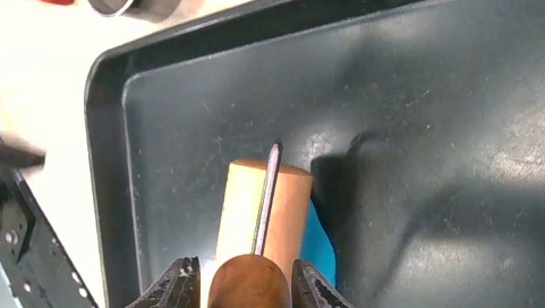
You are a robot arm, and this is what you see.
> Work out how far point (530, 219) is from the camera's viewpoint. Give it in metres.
Roughly 0.193 m from the viewpoint.
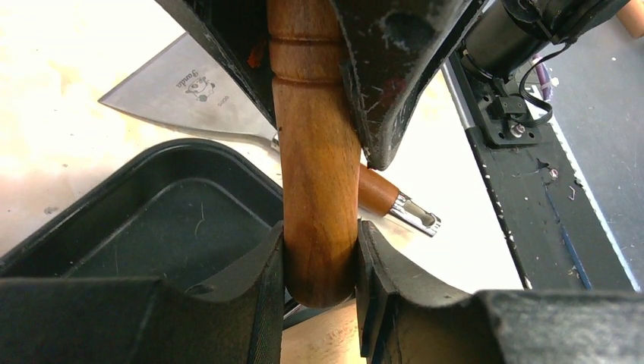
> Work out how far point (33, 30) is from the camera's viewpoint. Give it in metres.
Roughly 0.202 m from the viewpoint.
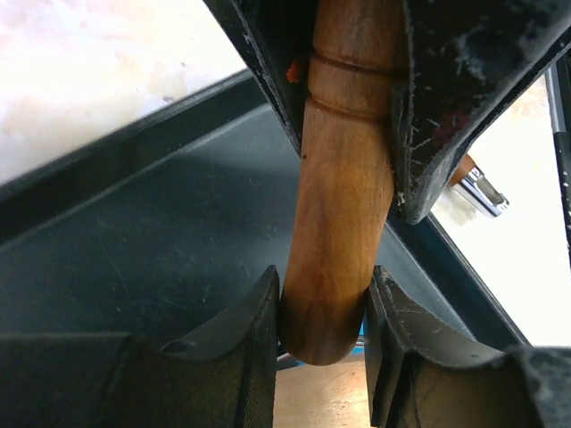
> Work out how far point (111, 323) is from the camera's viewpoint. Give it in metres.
Roughly 0.196 m from the viewpoint.
